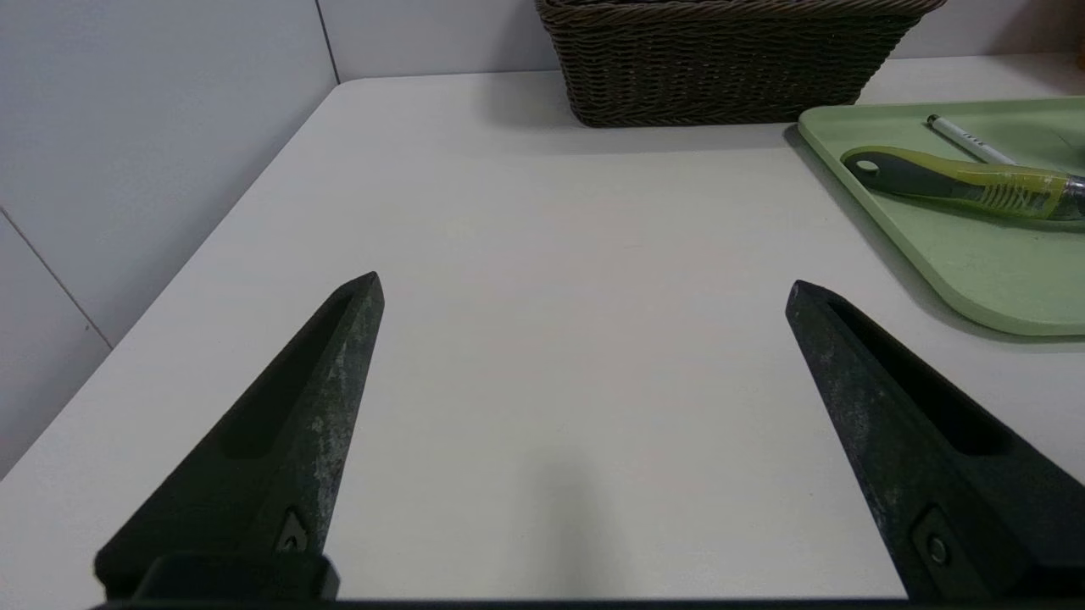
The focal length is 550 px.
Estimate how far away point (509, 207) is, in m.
0.37
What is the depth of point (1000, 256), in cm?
30.4
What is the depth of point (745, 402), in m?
0.24
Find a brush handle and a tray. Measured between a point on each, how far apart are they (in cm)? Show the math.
Brush handle: pixel (958, 179), depth ≈ 32.5 cm
Tray: pixel (975, 255), depth ≈ 30.5 cm
Gap across the image ≈ 4.8 cm
Depth gap = 32.5 - 30.5 = 2.0 cm
Straight-line distance = √(gap across the image² + depth gap²) = √(4.8² + 2.0²) = 5.2 cm
